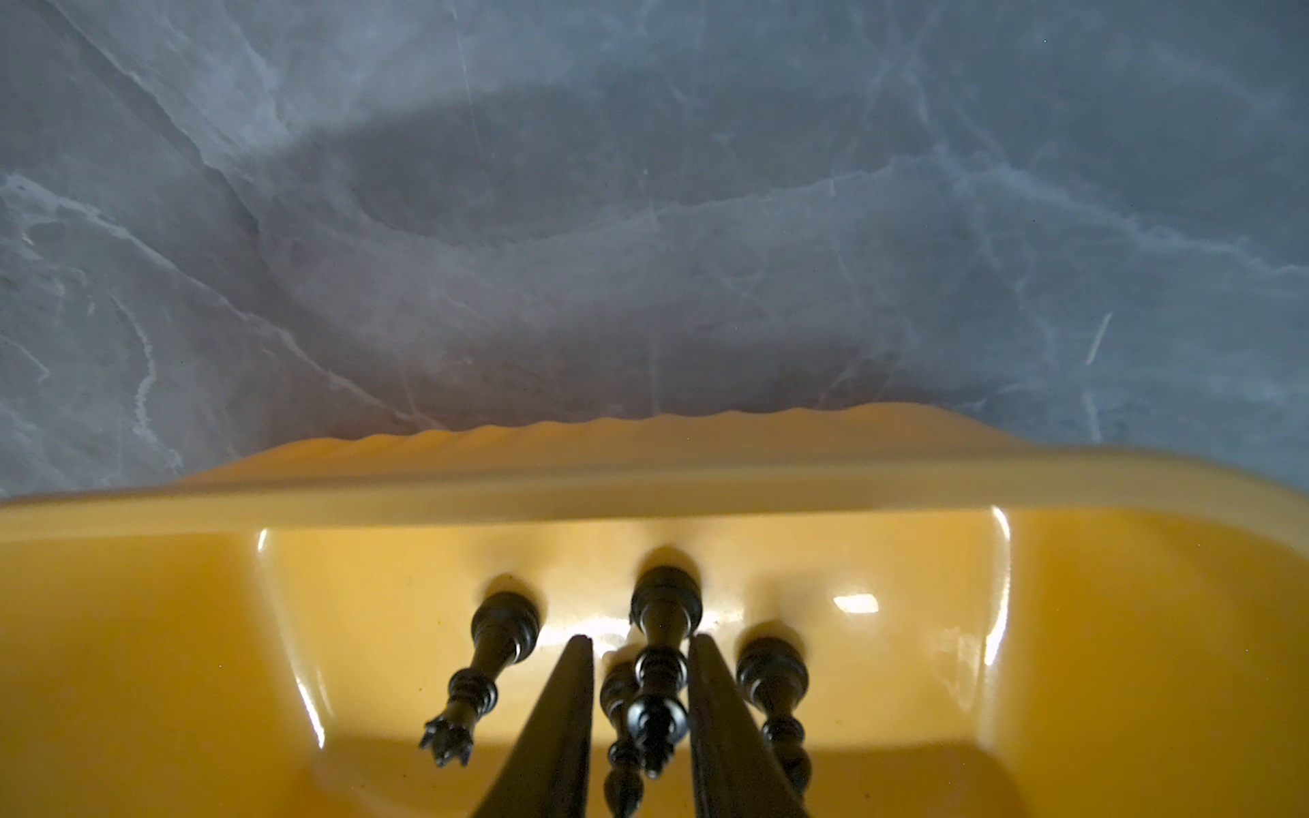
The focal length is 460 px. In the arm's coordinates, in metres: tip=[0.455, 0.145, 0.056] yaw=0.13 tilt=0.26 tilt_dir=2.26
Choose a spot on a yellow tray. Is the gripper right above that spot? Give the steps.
Yellow tray: pixel (1047, 615)
Where the gripper would land: (652, 554)
Gap right in the image ≈ 0.097 m
Gap up in the image ≈ -0.005 m
Image right, in the arm's axes = (cos(yaw), sin(yaw)) = (cos(0.13), sin(0.13)) = (0.992, 0.130)
Image up, in the arm's axes = (-sin(yaw), cos(yaw)) = (-0.130, 0.992)
Move = gap right · image right + gap up · image up = 0.097 · (0.992, 0.130) + (-0.005) · (-0.130, 0.992) = (0.097, 0.008) m
Goal = tip + move = (0.455, 0.145) + (0.097, 0.008) = (0.552, 0.153) m
Distance to move = √(0.097² + 0.008²) = 0.097 m
Lined up (within 0.02 m)? 0.097 ≥ 0.02, so no
